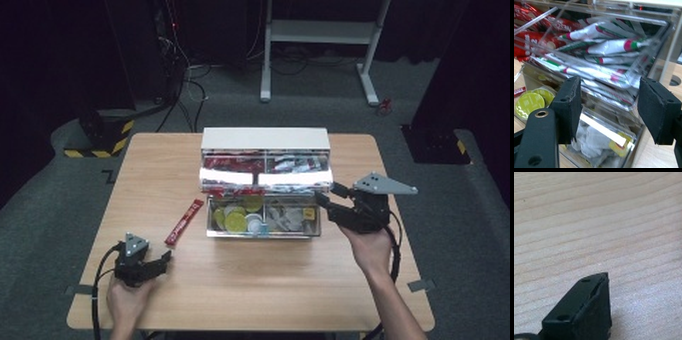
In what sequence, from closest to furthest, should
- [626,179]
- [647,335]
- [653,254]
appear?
[647,335] → [653,254] → [626,179]

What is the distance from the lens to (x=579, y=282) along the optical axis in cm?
8.9

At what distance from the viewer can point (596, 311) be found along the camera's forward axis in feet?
0.27

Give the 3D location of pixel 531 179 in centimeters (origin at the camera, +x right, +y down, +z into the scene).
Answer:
(-3.7, -4.4, 16.9)

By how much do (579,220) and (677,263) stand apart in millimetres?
57

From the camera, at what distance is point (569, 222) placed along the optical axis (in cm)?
14.6

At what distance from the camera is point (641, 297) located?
11.4cm

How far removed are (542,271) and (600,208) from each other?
0.04 m

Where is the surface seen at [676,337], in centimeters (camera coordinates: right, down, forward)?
(3.2, 3.3, 10.1)

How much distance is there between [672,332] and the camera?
0.336 feet

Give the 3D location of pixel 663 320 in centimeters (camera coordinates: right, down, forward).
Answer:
(2.7, 2.7, 10.6)

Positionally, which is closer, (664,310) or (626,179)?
(664,310)

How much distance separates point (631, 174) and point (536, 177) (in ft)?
0.18

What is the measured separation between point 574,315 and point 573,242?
7.1 cm

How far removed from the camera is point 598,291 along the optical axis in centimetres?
8.5

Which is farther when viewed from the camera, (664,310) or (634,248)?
(634,248)

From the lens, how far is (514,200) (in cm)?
16.1

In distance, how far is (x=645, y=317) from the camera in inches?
4.26

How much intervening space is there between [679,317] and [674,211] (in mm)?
60

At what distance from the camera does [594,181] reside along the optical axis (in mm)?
160

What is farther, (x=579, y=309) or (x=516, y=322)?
(x=516, y=322)

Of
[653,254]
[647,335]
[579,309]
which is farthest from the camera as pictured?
[653,254]
